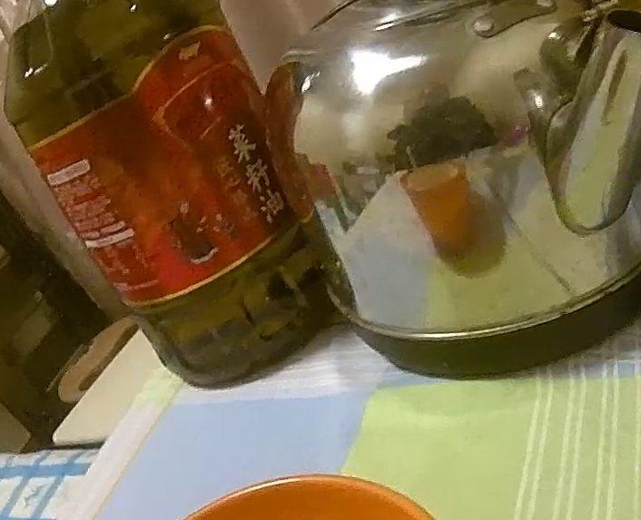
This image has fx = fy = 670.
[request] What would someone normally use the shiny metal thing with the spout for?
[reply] It is normally used for boiling and pouring water.
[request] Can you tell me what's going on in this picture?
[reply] A bottle of oil and a shiny steel kettle stand side by side on a blue, green and white tablecloth, with the rim of an orange container at the bottom edge.
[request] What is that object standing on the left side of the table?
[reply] It is a clear plastic bottle of oil with a red label.
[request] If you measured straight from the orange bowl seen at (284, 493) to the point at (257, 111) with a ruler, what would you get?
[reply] 27.1 cm or so.
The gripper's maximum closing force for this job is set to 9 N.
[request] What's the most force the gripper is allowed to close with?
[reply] The gripper may close with at most 9 N.
